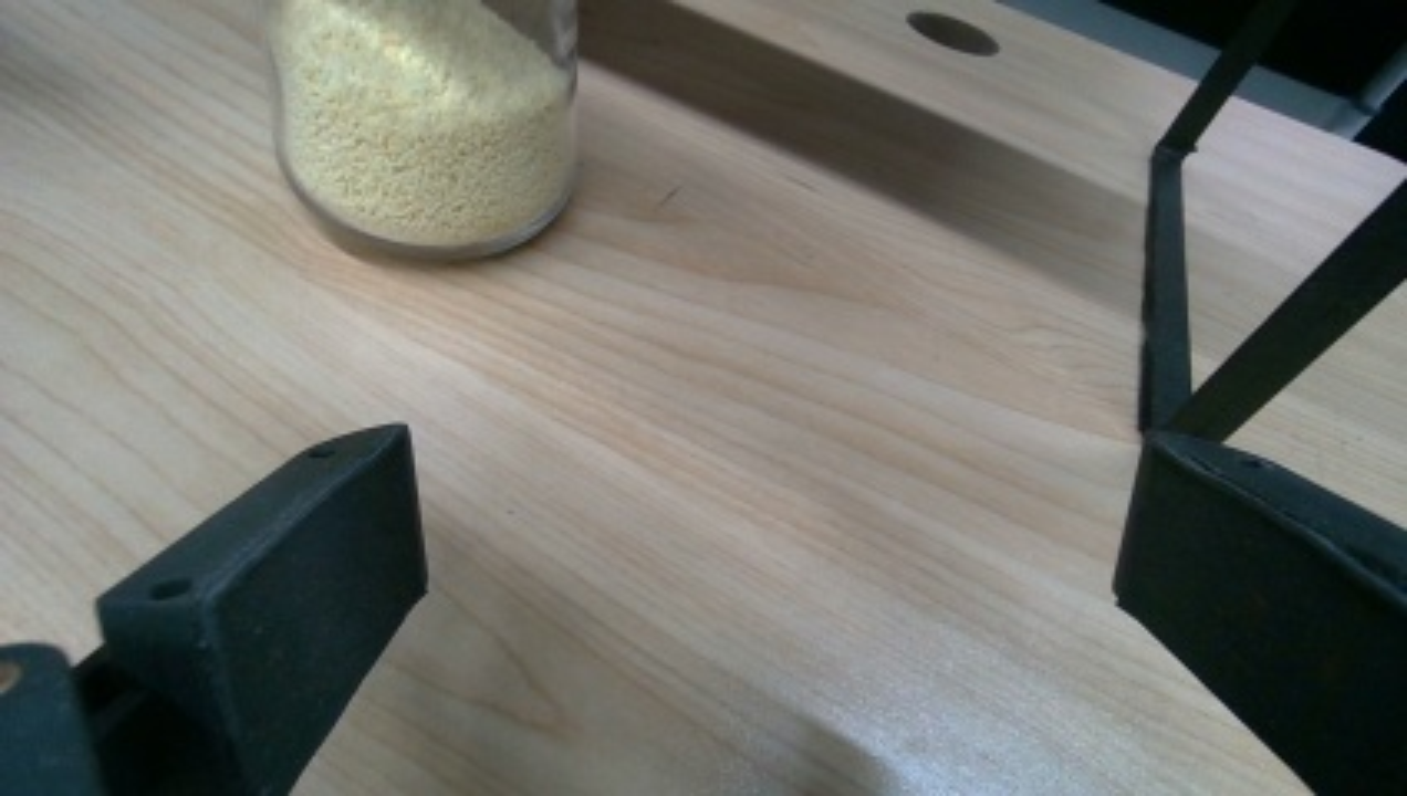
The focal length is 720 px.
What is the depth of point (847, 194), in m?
0.145
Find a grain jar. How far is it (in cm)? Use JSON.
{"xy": [429, 124], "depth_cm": 8.9}
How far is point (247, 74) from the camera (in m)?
0.130
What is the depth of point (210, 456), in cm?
8.0
